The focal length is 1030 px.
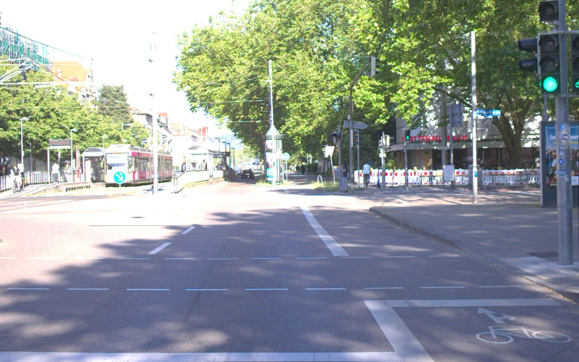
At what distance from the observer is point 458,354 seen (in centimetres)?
847

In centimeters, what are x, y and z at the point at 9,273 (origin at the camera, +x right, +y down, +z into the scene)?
(-381, 132, 1418)

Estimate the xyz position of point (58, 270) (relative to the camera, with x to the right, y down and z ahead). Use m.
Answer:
(-3.25, 1.32, 14.68)

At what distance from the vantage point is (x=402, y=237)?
874 inches

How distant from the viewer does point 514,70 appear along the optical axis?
62.4 m

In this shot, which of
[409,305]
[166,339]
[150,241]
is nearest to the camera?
[166,339]

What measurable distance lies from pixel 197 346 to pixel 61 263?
7490 mm

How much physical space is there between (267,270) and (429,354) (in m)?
6.61

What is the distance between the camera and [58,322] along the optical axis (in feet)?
32.7

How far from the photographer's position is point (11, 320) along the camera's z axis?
10068 millimetres

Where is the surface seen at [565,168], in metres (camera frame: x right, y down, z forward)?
(7.61, -0.25, 28.26)

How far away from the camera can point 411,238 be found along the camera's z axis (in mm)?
22134

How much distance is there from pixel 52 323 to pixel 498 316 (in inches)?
174

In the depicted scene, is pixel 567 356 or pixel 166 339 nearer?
pixel 567 356

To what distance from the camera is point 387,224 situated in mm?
27203

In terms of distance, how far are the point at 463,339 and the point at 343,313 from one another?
70.4 inches

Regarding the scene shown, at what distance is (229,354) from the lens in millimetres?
8395

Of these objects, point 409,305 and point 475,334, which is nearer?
point 475,334

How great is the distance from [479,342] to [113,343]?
3.17 metres

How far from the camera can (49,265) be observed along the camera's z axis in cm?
1536

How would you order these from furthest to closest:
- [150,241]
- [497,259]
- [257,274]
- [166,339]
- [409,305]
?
[150,241], [497,259], [257,274], [409,305], [166,339]

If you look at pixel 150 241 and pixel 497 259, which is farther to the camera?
pixel 150 241

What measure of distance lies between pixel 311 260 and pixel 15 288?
5388 mm
